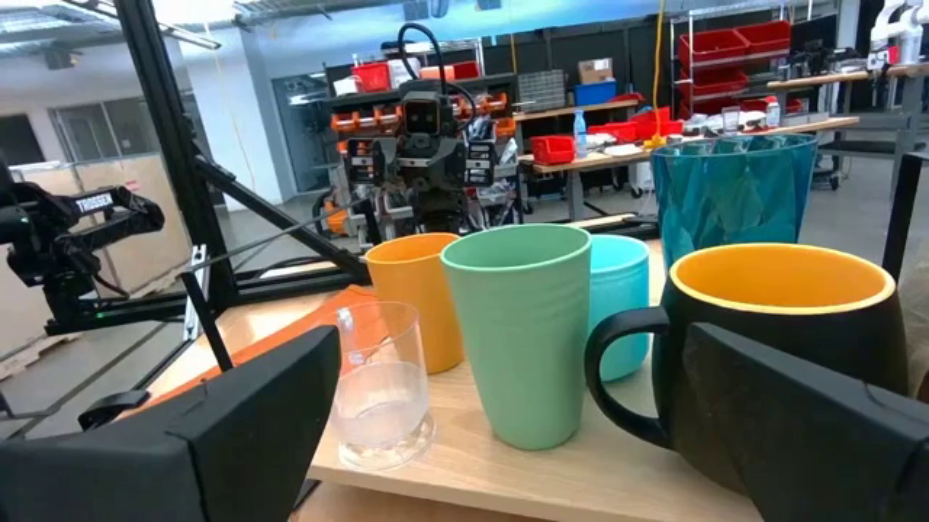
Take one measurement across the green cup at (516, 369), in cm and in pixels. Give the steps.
Physical span ≈ 13.7 cm
Edges: (516, 225), (516, 447)
Span in the image = 447 − 225 = 222 px
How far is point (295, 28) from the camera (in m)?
4.83
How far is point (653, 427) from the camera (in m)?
0.24
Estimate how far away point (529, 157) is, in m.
2.51
